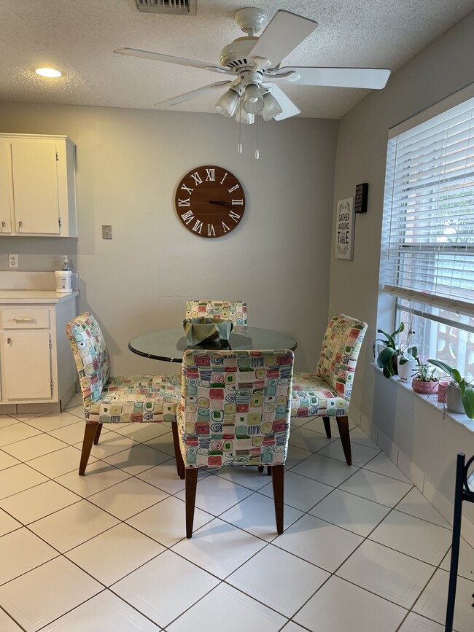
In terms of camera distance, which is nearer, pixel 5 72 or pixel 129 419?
pixel 129 419

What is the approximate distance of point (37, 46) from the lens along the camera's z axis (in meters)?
2.61

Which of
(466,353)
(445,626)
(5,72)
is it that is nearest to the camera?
(445,626)

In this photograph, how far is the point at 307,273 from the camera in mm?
4188

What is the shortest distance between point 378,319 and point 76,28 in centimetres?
242

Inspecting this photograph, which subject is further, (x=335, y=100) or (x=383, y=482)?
(x=335, y=100)

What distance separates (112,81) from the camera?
3.17 m

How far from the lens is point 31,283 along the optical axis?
3.90 meters

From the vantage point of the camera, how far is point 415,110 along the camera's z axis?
8.79 feet

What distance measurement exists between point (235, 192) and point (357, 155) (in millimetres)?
1024

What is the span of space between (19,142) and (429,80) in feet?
9.31

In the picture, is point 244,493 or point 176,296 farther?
point 176,296

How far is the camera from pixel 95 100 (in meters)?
3.62

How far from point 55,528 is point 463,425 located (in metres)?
1.94

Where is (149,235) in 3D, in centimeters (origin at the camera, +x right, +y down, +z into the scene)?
(-74, -68, 399)

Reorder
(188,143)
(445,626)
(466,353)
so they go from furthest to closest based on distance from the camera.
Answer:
(188,143), (466,353), (445,626)

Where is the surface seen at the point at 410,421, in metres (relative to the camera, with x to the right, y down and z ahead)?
(1.00, 0.61, 2.72)

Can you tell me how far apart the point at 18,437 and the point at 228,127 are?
9.41ft

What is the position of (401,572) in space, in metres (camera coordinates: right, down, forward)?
(0.67, 1.05, 1.93)

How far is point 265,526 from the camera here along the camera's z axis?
88.2 inches

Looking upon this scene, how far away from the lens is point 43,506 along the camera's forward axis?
2365 millimetres

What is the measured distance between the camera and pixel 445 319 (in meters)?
2.55

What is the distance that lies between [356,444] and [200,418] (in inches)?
61.8
